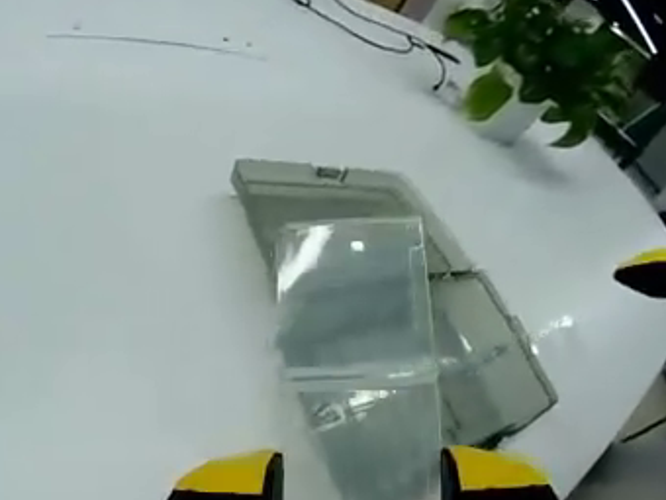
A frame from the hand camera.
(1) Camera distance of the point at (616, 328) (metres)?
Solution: roughly 0.469 metres
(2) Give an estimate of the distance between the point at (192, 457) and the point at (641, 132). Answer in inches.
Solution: roughly 87.2 inches
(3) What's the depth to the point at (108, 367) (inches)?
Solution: roughly 7.2 inches
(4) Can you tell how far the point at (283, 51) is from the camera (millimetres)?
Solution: roughly 526 millimetres
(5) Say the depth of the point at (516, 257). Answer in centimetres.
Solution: roughly 44.3 centimetres
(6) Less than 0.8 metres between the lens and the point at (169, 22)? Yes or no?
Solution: yes
